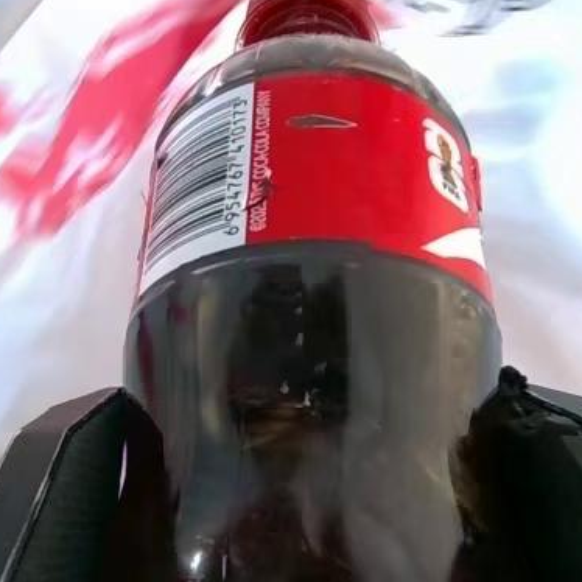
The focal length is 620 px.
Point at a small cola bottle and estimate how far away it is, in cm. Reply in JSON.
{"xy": [316, 574], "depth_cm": 6.8}
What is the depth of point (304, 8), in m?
0.12
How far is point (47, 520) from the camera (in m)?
0.07
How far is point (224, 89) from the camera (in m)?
0.10
